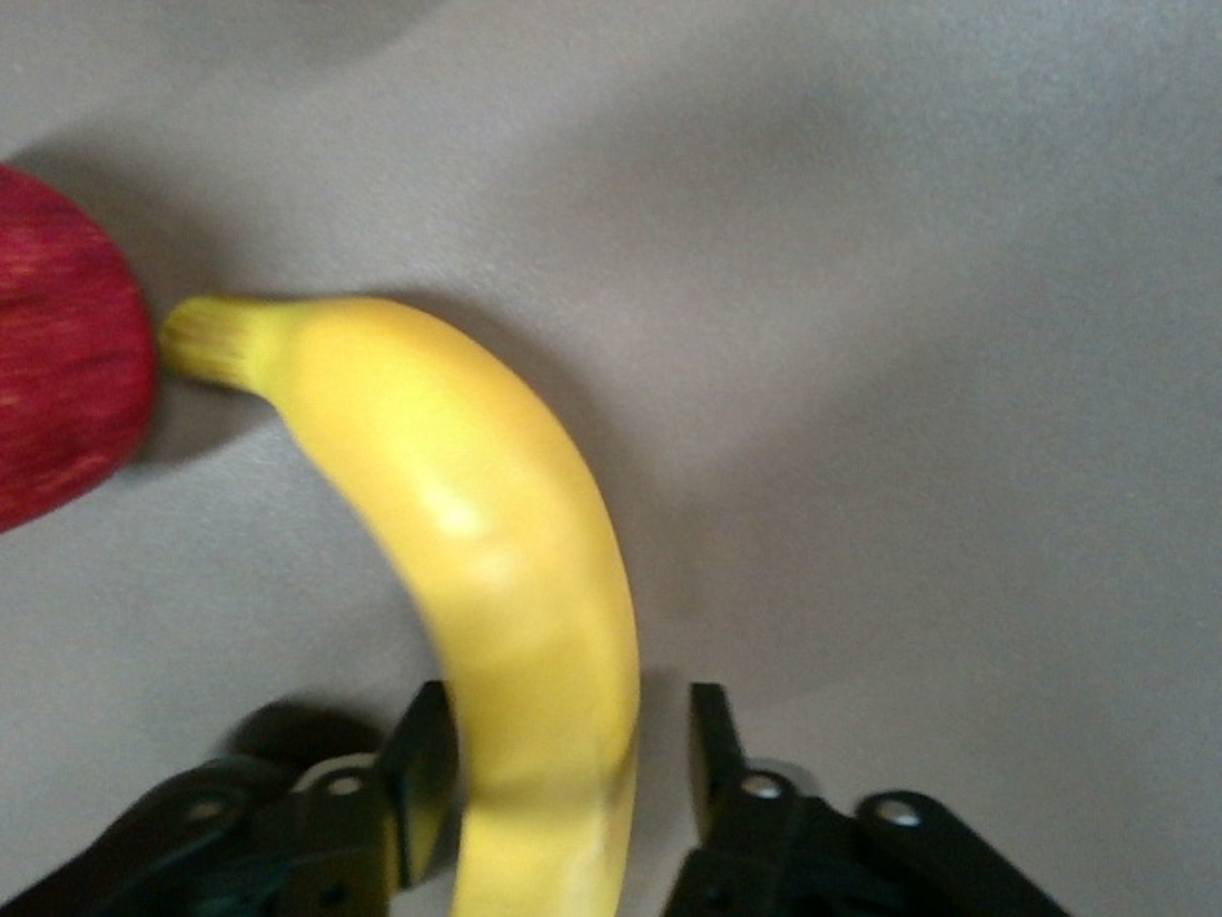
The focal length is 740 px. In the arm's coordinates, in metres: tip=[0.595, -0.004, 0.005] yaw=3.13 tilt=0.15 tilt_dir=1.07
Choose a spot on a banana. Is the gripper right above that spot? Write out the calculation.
Banana: pixel (468, 482)
Spot straight below the gripper: (570, 746)
Error right in the picture ≈ -0.011 m
Error up in the picture ≈ 0.068 m
Picture right, in the arm's axes = (cos(yaw), sin(yaw)) = (cos(3.13), sin(3.13)) = (-1.000, 0.012)
Picture up, in the arm's axes = (-sin(yaw), cos(yaw)) = (-0.012, -1.000)
Move = error right × picture right + error up × picture up = -0.011 × (-1.000, 0.012) + 0.068 × (-0.012, -1.000) = (0.010, -0.068) m
Target = tip + move = (0.595, -0.004) + (0.010, -0.068) = (0.605, -0.072) m
Distance to move = √(0.010² + (-0.068)²) = 0.069 m
Lined up (within 0.02 m)? 0.069 ≥ 0.02, so no
